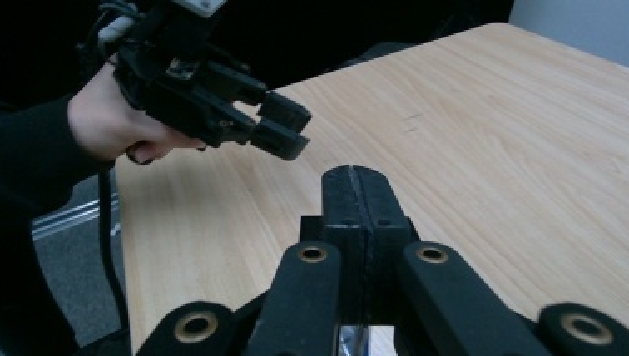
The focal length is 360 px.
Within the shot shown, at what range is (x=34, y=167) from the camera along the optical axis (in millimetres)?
265

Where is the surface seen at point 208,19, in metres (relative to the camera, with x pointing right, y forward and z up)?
(-0.066, 0.224, 0.099)

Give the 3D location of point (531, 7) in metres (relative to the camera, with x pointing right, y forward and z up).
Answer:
(0.625, 1.015, 0.490)

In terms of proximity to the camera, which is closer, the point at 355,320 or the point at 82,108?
the point at 355,320

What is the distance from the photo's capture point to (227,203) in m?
0.331

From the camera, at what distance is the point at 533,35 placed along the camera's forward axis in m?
0.517

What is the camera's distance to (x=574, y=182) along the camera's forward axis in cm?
30.6

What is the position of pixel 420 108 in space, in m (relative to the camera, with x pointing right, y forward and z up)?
(0.121, 0.409, 0.079)

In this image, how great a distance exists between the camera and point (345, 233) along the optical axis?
0.260 ft

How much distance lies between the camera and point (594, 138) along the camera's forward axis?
34.3cm

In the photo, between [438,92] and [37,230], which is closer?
[438,92]

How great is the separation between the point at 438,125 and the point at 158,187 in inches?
11.58

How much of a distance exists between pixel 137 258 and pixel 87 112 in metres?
0.120

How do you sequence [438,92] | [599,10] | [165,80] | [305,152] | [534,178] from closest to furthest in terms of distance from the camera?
[165,80] → [534,178] → [305,152] → [438,92] → [599,10]

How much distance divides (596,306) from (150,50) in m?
0.328

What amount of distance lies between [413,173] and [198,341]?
0.992 ft

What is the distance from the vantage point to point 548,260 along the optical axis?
256mm

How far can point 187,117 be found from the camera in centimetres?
23.7

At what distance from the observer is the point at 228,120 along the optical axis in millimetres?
244

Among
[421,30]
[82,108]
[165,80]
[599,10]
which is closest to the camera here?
[165,80]

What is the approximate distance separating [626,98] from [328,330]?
486mm

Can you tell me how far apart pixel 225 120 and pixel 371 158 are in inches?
6.39

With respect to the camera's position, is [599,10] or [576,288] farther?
[599,10]
